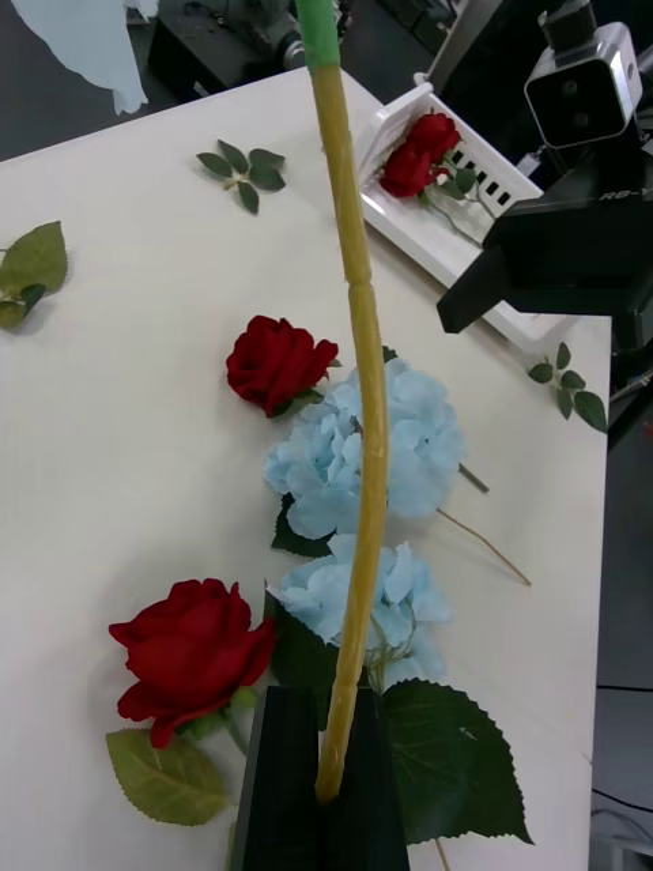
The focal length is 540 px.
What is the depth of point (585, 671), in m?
0.499
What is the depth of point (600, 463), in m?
0.708
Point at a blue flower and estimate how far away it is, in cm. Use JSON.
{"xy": [397, 640], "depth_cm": 31.3}
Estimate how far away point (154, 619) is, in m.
0.285
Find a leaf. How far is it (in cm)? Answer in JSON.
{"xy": [182, 784], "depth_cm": 27.6}
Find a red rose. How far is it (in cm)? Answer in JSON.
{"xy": [191, 651], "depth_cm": 27.9}
